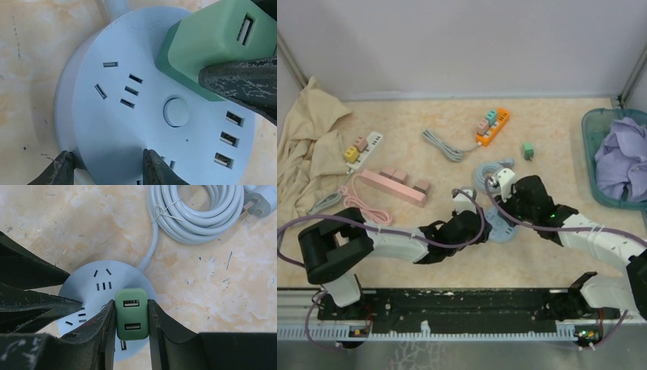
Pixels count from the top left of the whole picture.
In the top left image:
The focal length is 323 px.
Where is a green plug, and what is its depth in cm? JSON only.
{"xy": [222, 43], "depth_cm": 11.6}
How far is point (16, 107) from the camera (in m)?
0.156
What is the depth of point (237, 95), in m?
0.125
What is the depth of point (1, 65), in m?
0.155
